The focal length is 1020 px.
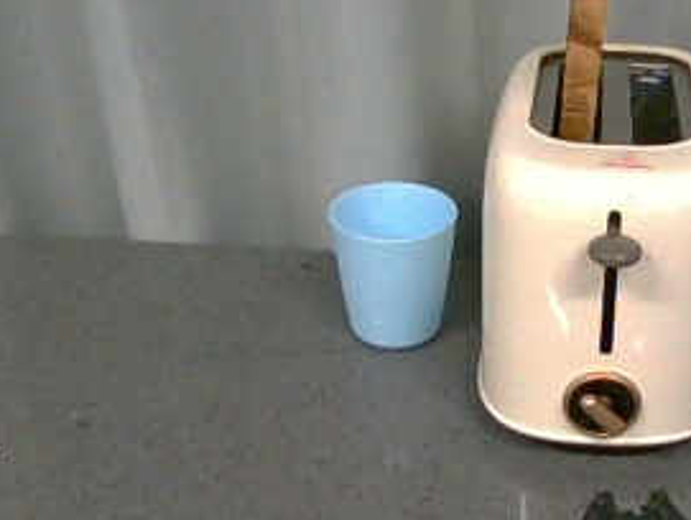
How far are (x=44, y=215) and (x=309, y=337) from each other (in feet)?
0.914

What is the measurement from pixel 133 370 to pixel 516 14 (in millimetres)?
331

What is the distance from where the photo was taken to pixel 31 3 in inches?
29.30

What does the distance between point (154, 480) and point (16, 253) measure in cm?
30.1

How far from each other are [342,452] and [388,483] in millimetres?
36

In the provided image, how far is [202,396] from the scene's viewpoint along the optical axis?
60.9 centimetres

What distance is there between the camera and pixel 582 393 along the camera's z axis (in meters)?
0.499

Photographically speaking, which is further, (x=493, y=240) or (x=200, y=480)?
(x=200, y=480)

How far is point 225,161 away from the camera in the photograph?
76.8 cm

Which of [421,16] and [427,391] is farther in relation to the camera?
[421,16]

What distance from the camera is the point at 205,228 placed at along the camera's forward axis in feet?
2.593

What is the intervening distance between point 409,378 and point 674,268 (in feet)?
0.654

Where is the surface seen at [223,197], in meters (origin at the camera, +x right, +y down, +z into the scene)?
(-0.087, -0.045, 0.782)

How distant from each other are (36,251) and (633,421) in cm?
47.4

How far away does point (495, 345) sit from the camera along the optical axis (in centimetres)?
52.2

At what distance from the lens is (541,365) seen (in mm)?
503

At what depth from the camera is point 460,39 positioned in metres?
0.694

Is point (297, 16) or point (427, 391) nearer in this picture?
point (427, 391)

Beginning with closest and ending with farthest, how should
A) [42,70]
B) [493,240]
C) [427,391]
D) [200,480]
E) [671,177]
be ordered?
1. [671,177]
2. [493,240]
3. [200,480]
4. [427,391]
5. [42,70]

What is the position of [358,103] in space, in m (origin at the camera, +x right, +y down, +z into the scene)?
(0.010, -0.103, 0.686)

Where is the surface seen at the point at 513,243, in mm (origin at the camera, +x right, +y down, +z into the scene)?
(81, -8, 482)

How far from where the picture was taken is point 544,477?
522 millimetres

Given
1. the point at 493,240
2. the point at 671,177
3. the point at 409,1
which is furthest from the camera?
the point at 409,1
